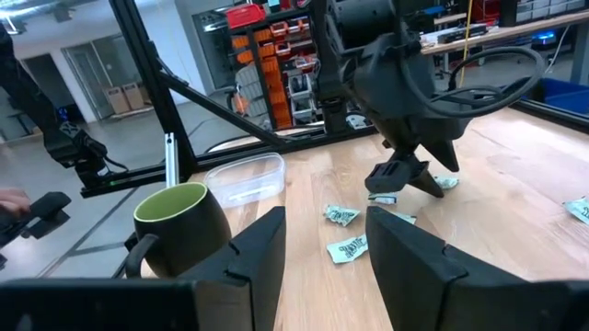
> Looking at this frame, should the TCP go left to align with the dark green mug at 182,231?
yes
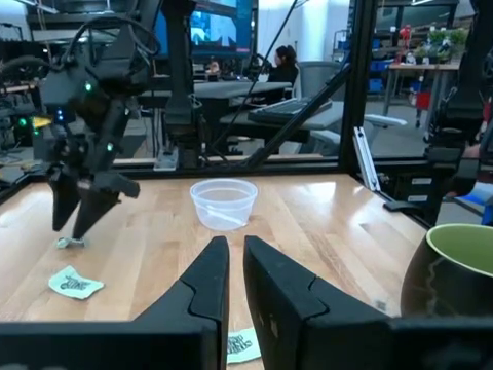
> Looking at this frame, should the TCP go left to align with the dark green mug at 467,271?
no
